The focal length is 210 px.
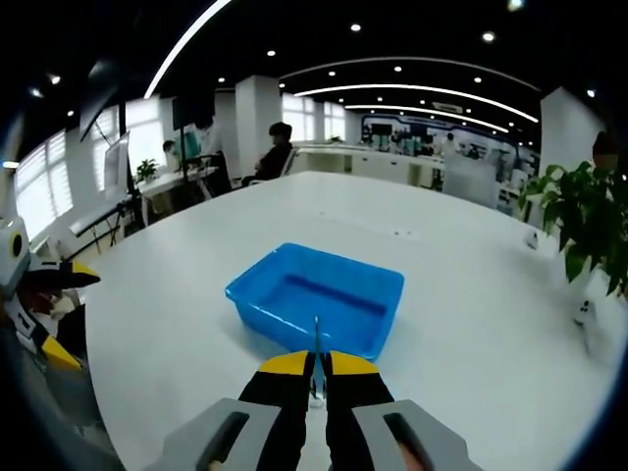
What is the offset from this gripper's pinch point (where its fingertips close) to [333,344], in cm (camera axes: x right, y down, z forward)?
(0.9, 1.6, 3.2)

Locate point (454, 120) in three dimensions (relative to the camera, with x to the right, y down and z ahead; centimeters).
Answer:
(341.4, -321.4, 352.9)

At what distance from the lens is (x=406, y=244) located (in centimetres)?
38.8

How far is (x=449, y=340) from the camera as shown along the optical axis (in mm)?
193

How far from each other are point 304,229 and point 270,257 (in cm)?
20.0

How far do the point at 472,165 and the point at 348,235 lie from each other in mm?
1343

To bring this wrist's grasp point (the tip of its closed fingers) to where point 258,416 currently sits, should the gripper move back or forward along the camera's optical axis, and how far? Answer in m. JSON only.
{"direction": "back", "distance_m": 0.080}

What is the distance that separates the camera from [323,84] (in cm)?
378.9

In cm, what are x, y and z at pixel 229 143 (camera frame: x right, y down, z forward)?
(-193.7, -235.0, 386.6)

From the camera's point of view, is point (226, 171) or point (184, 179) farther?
point (226, 171)

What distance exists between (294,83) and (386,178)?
12.302 feet

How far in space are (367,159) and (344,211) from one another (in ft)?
7.113

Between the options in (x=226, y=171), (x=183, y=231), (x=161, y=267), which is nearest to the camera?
(x=161, y=267)

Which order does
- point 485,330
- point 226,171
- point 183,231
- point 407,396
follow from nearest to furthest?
point 407,396 → point 485,330 → point 183,231 → point 226,171

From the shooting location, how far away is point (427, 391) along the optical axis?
14.6cm

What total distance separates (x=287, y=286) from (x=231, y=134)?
15.577 ft

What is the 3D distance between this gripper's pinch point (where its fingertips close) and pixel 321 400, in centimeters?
7.7

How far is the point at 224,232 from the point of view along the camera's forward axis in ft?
1.484

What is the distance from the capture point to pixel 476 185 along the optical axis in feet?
3.599

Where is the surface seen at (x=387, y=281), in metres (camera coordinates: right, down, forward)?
(0.081, 0.036, 0.229)

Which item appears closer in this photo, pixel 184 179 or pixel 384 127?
pixel 184 179

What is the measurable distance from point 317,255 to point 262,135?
3878 mm

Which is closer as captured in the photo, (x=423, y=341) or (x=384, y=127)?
(x=423, y=341)

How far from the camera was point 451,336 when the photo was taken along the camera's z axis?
0.198 meters

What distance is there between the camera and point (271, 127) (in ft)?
5.366

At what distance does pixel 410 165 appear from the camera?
7.094ft

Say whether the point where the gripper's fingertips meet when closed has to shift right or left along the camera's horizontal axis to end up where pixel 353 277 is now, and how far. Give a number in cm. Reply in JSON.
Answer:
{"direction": "right", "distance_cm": 4.1}
